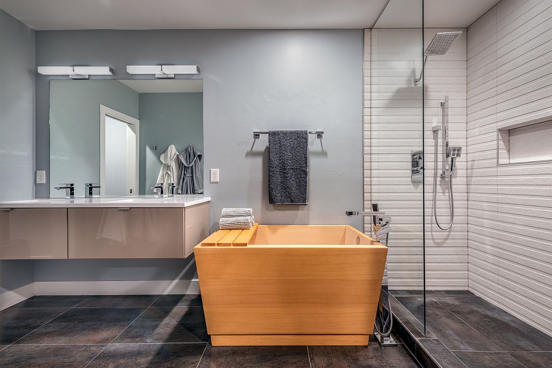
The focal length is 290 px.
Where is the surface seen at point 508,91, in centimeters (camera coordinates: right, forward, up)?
(153, 192, 61)

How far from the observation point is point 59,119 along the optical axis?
244 centimetres

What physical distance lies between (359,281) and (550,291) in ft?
3.53

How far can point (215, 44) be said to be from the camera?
2.41 m

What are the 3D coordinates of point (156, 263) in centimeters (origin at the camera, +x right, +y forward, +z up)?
(-98, 241, -65)

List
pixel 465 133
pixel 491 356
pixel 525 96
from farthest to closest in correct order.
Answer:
pixel 465 133 > pixel 525 96 > pixel 491 356

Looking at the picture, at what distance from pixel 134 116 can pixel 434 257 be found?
263 cm

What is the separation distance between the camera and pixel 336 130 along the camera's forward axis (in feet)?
7.88

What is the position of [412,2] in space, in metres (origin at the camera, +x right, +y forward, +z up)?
(0.71, 1.53, 0.95)

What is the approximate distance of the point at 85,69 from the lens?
93.9 inches

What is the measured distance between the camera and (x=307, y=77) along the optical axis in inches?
94.4

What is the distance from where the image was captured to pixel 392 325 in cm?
176

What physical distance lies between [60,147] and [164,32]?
130 centimetres

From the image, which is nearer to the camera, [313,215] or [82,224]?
[82,224]

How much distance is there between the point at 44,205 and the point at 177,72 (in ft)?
4.42

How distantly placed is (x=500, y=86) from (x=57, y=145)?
11.1 feet

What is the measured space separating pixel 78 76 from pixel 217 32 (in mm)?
1207

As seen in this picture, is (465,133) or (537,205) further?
(465,133)

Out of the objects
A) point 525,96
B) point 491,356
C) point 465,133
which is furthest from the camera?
point 465,133

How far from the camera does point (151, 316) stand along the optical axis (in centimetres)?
202

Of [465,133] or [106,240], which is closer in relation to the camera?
[106,240]

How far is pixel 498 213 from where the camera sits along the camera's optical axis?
2018mm

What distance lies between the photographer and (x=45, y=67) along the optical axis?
2387 millimetres
